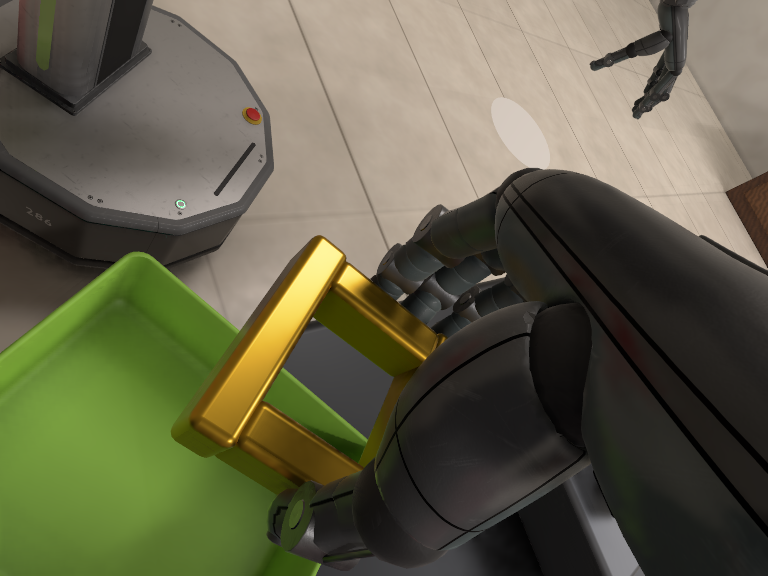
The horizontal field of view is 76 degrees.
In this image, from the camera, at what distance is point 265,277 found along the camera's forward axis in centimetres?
130.0

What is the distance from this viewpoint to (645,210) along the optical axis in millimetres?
99

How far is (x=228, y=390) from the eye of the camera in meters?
0.16

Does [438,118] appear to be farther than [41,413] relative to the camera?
Yes

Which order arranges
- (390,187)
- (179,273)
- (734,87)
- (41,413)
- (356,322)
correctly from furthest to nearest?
(734,87) → (390,187) → (179,273) → (41,413) → (356,322)

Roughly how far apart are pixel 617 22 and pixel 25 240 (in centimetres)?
517.7

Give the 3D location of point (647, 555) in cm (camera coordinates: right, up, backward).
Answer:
(3.5, -3.5, -6.4)

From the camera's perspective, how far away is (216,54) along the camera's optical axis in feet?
3.78

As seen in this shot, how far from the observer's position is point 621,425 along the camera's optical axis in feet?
0.23

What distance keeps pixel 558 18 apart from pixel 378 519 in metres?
4.22

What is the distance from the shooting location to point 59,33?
774 mm

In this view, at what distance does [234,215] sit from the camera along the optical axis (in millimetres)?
1024

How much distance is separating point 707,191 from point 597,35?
159.7cm

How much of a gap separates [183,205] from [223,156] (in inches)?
6.52

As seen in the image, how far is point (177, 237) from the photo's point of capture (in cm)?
95.3

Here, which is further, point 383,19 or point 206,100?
point 383,19

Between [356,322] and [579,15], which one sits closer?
[356,322]

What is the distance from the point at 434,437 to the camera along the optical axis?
0.308ft

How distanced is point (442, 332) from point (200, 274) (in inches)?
42.37

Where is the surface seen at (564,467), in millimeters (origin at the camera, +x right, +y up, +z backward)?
(32, -32, -87)

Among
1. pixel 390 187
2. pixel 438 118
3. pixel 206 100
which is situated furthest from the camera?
pixel 438 118

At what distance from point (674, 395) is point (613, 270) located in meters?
0.03

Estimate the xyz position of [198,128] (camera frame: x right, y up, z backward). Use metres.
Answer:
(-0.395, 0.340, -1.042)
